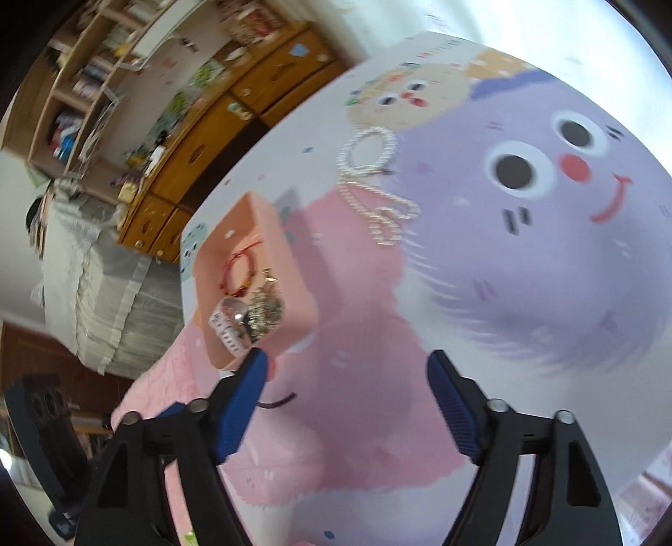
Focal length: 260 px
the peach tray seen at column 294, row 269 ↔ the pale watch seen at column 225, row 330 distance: 9.4 centimeters
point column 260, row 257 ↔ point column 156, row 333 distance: 155.8 centimeters
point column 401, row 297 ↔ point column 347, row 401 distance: 10.1 centimeters
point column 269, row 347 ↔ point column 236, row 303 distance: 8.1 centimeters
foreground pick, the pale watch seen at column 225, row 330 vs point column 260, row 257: the pale watch seen at column 225, row 330
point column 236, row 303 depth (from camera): 27.7 centimeters
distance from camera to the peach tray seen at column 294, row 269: 26.0 centimeters
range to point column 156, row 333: 132.2 centimeters
